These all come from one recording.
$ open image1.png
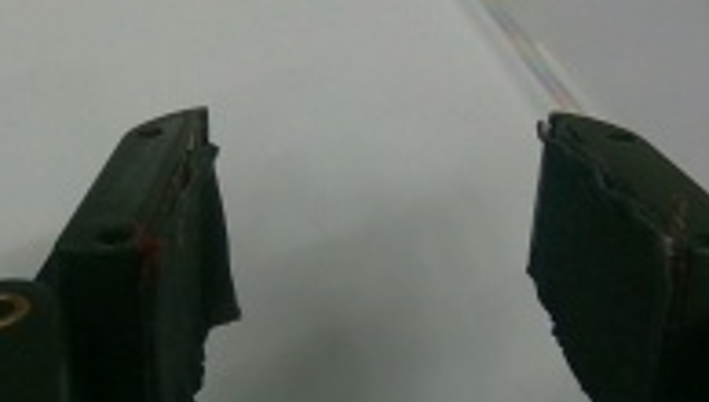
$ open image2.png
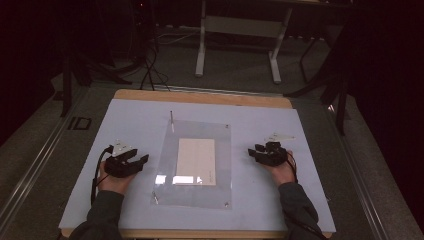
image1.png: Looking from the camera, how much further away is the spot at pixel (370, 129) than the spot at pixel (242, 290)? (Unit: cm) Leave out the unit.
2.1
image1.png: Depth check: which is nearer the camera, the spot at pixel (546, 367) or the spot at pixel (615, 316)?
spot at pixel (615, 316)
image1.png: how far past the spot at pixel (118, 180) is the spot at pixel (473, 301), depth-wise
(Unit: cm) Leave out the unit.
5.5
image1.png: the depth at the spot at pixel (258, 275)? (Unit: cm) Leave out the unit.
13.8
